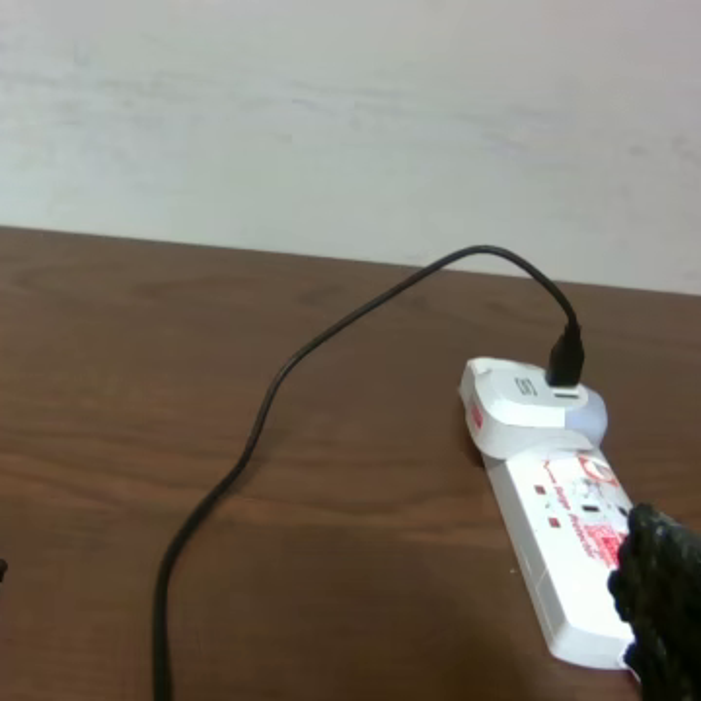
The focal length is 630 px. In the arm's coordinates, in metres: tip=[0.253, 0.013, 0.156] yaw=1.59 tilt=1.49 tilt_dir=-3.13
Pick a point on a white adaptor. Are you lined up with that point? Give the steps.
White adaptor: at (536, 421)
Where the gripper would land if it went straight down: below the picture
Gap right in the picture ≈ 0.137 m
Gap up in the picture ≈ 0.204 m
Picture right, in the arm's axes = (cos(yaw), sin(yaw)) = (cos(1.59), sin(1.59)) = (-0.019, 1.000)
Picture up, in the arm's axes = (-sin(yaw), cos(yaw)) = (-1.000, -0.019)
Move = gap right × picture right + gap up × picture up = 0.137 × (-0.019, 1.000) + 0.204 × (-1.000, -0.019) = (-0.207, 0.133) m
Goal = tip + move = (0.253, 0.013) + (-0.207, 0.133) = (0.046, 0.146) m
Length of the move = √((-0.207)² + 0.133²) = 0.246 m
Lined up (within 0.02 m)? 0.246 ≥ 0.02, so no
